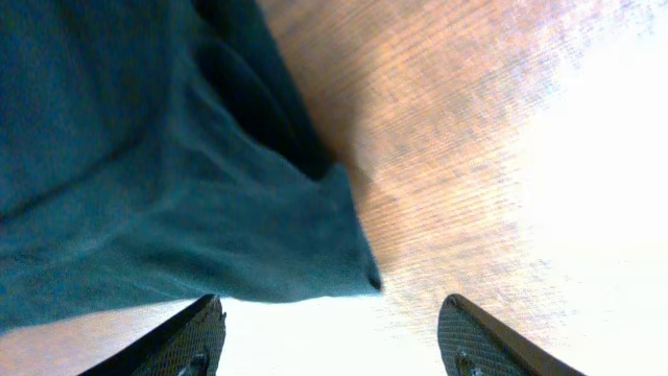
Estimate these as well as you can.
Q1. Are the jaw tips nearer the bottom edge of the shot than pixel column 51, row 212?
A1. Yes.

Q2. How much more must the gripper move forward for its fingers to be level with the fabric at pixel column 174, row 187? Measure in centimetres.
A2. Looks like 8.2cm.

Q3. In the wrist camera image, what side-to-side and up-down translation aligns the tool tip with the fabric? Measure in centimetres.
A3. I'd say 7.9cm to the left and 0.0cm up.

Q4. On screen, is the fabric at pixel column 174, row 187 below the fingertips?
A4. No.

